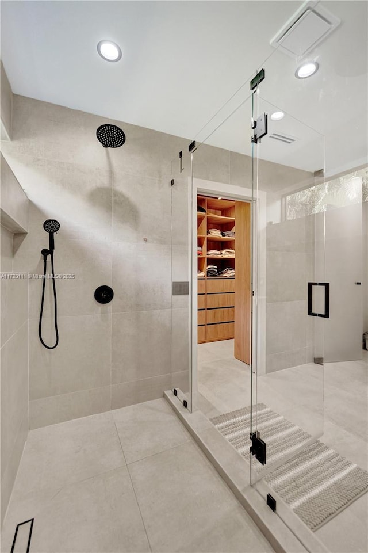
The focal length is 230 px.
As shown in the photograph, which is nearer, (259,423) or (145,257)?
(259,423)

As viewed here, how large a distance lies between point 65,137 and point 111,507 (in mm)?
2370

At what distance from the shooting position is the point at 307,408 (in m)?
1.54

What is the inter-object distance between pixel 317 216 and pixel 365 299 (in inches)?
65.1

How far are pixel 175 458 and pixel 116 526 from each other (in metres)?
0.47

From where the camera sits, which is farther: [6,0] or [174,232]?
[174,232]

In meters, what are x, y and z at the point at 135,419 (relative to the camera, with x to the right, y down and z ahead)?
(-0.39, 1.14, 1.86)

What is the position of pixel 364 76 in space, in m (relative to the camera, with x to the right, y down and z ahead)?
(1.17, -1.29, 1.51)

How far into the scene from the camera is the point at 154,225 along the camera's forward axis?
2109 millimetres

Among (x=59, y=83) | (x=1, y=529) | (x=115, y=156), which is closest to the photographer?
(x=1, y=529)

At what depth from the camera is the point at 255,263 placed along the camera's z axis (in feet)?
4.60

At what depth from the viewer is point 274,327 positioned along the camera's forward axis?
63.0 inches

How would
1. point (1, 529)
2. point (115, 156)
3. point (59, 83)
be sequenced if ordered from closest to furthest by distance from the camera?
point (1, 529), point (59, 83), point (115, 156)

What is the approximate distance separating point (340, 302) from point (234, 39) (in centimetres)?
257

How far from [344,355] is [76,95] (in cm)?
347

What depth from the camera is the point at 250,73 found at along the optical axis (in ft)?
5.03

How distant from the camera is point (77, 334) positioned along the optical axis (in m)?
1.85

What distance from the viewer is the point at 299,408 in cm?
153

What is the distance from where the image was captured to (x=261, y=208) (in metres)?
1.55

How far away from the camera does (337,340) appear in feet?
8.52

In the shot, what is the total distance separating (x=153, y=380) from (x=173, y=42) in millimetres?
2410

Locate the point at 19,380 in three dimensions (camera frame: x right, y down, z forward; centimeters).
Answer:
(-103, 65, 146)

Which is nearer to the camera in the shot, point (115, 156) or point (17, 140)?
point (17, 140)
